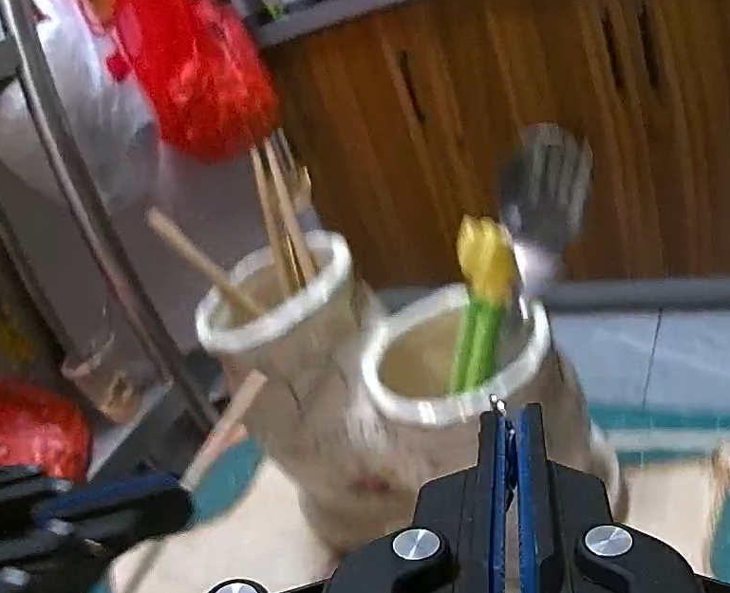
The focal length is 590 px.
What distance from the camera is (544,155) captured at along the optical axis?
21.9cm

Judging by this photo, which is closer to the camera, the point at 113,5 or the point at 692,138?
the point at 113,5

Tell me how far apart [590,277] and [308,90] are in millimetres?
733

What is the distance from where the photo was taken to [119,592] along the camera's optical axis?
0.35m

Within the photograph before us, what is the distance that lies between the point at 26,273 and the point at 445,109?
81.9 centimetres

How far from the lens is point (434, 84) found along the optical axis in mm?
1077

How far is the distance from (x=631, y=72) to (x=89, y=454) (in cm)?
98.1

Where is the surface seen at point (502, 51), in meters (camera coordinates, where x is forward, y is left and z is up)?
(0.968, -0.231, 0.442)

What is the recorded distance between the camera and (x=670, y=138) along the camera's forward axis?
0.90m

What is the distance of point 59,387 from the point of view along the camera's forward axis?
2.500 ft

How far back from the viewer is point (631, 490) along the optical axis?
266mm

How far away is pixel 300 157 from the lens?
1.36m

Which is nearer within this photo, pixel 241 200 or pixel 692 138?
pixel 692 138

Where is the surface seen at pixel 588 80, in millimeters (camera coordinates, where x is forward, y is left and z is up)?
(918, -375, 382)

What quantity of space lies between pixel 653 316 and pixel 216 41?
1040 mm

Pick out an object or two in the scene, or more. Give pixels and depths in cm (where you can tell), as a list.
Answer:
- metal rack [10, 36]
- yellow-green utensil [480, 311]: 25.7 cm
- chopstick [219, 427]
- metal fork [547, 197]: 22.0 cm
- red bag [191, 36]: 95.5 cm

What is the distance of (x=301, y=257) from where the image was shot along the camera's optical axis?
29.8cm
